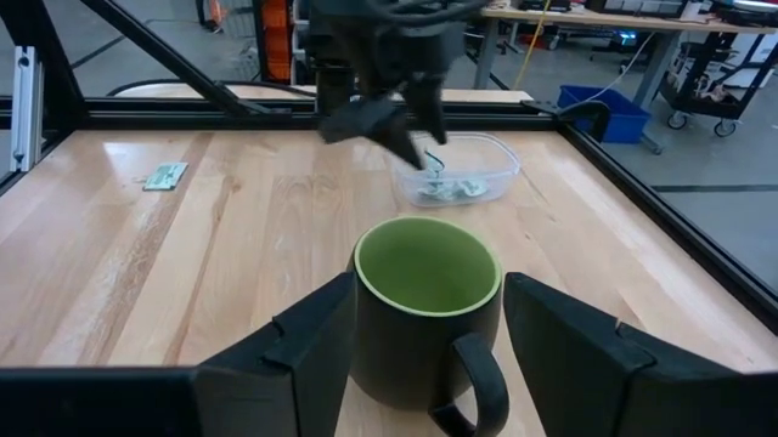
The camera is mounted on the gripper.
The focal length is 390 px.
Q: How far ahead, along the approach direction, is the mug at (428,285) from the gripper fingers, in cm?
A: About 14.2 cm along the axis.
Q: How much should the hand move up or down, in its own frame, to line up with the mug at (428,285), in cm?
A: Move the gripper 8.2 cm down.
